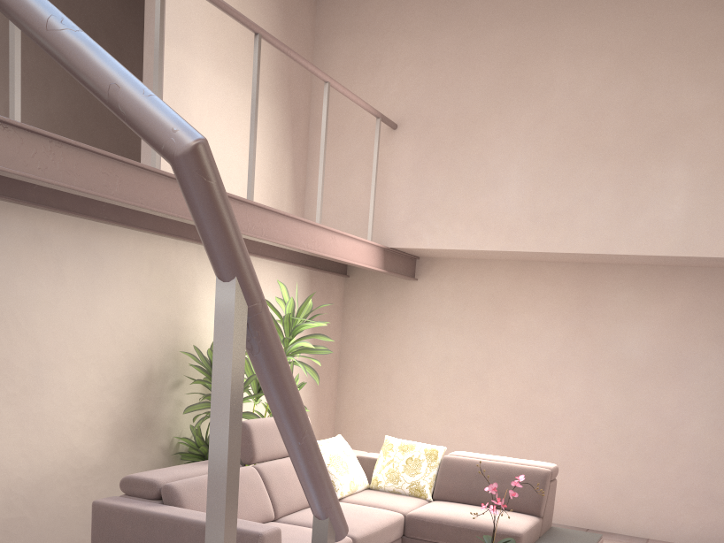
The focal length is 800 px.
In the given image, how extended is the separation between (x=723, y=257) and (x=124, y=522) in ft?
14.6

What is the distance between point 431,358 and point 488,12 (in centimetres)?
277

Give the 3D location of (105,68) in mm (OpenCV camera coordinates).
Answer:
(-294, -224, 1014)

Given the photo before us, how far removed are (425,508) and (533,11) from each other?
3807mm

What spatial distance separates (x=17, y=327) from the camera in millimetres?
4315

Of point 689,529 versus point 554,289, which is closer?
point 689,529

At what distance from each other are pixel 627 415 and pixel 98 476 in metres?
4.24

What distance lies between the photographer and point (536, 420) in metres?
6.91

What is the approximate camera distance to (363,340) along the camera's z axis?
7680 mm

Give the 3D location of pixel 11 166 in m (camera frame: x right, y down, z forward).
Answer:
(-1.41, -0.40, 3.46)

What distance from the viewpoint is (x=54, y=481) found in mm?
4489

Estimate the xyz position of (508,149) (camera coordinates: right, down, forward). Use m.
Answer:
(1.13, -0.91, 6.58)

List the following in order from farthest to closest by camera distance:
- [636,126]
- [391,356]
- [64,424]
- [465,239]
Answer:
1. [391,356]
2. [465,239]
3. [636,126]
4. [64,424]

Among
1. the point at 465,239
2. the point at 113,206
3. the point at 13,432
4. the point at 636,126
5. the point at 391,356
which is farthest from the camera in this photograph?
the point at 391,356

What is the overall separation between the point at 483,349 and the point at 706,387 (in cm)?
188

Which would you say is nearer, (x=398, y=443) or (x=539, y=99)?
(x=398, y=443)

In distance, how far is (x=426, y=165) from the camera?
6.85 m

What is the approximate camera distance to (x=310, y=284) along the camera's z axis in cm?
721

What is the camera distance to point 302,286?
708 centimetres

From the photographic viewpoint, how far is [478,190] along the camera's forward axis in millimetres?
6648

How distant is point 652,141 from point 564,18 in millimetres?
1142

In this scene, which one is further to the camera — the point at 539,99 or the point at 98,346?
the point at 539,99

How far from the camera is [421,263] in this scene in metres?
7.52
